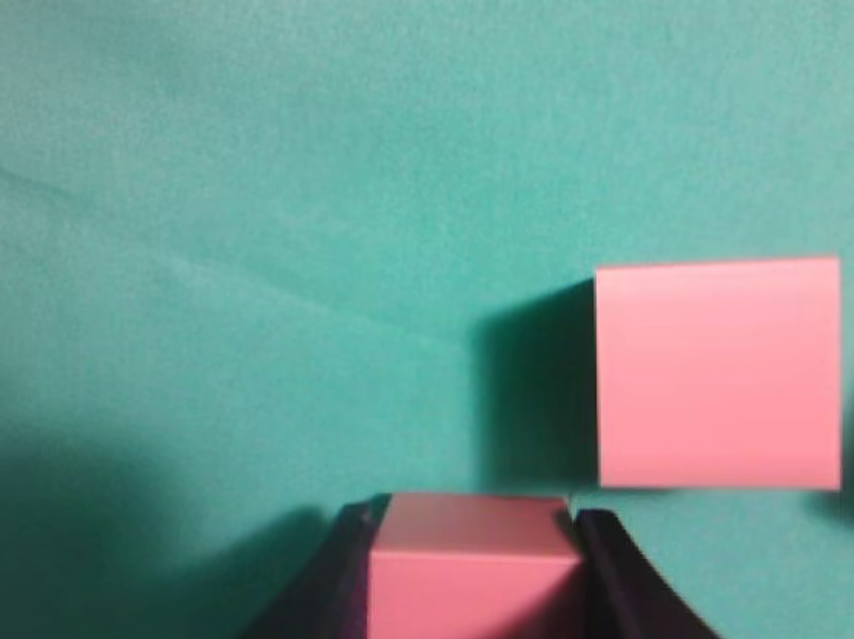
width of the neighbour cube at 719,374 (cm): 3.1
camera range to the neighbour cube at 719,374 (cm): 9.9
